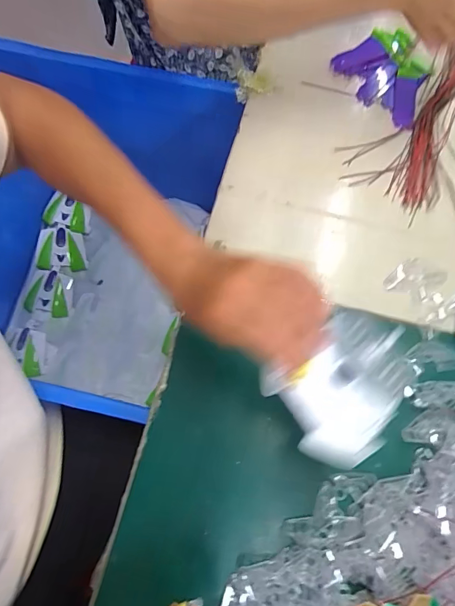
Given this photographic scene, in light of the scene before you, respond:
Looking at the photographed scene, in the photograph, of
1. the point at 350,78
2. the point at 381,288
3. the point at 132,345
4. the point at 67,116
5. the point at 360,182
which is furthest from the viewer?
the point at 132,345

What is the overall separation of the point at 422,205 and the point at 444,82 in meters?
0.182

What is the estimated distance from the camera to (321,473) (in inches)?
13.54

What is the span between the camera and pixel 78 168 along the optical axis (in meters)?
0.352

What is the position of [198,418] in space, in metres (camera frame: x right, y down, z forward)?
(-0.029, 0.119, 0.389)

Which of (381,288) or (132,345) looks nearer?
(381,288)

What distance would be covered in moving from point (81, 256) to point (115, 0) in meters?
0.444

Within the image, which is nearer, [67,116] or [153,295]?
[67,116]

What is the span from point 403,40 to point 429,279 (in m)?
0.325

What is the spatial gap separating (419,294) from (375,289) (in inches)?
1.80

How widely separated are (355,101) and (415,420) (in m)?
0.388

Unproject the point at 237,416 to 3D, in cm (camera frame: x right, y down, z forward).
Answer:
(1.1, 11.8, 38.8)

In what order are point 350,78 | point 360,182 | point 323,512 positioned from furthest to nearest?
1. point 350,78
2. point 360,182
3. point 323,512

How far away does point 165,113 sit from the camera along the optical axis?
2.090ft

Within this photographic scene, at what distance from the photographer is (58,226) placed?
86.6 cm

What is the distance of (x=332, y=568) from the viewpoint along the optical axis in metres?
0.299

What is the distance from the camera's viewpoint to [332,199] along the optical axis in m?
0.448

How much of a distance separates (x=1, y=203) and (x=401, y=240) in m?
0.775

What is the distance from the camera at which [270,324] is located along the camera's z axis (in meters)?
0.254

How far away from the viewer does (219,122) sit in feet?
2.012

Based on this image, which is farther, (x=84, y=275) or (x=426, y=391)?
(x=84, y=275)

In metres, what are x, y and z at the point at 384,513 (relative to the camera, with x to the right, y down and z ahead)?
(0.133, 0.178, 0.304)

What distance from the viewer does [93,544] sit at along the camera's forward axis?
0.441 metres
